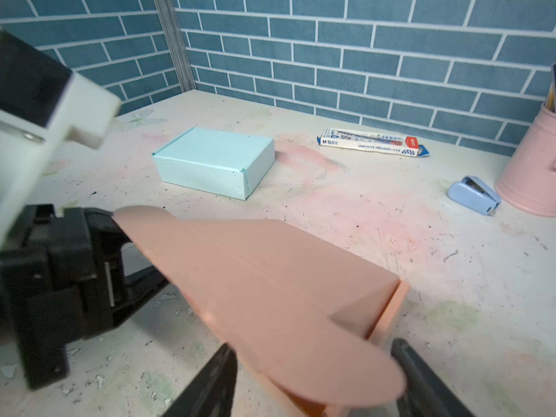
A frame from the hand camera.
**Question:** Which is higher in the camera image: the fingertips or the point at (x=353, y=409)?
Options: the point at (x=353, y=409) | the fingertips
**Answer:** the fingertips

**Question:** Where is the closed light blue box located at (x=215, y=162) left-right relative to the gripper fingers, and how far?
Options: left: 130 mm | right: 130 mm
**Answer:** left: 130 mm

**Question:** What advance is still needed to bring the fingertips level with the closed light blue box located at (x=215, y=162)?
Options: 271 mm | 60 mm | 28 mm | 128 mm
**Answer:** 271 mm

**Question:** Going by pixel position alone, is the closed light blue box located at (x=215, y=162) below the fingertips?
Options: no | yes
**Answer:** no

